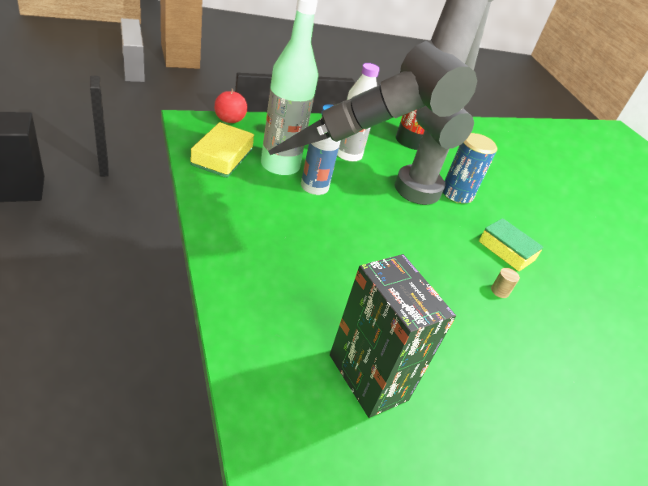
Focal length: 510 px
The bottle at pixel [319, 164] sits 0.889 m from the camera.
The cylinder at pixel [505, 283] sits 0.802 m from the camera.
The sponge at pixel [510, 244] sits 0.876 m from the camera.
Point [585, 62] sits 3.877 m from the camera.
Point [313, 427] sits 0.593 m from the camera.
